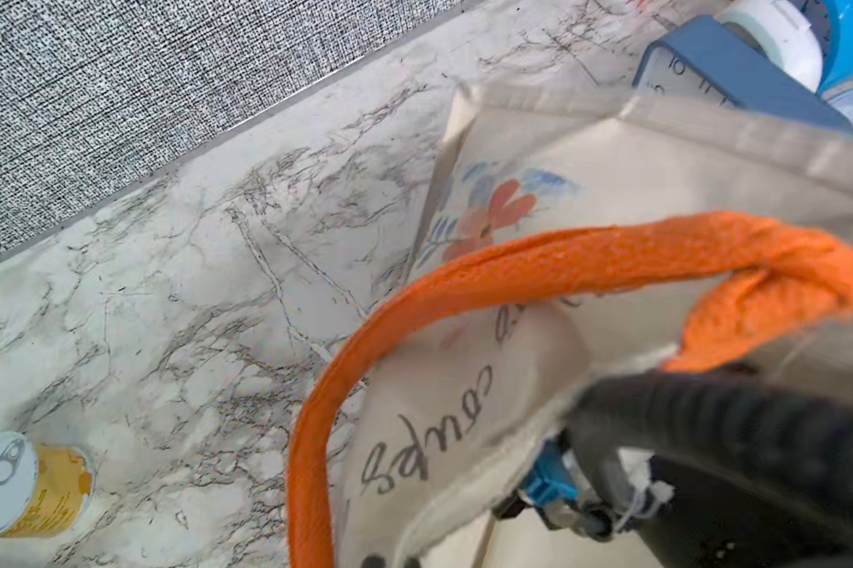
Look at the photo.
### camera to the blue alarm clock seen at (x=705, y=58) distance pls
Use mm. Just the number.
334

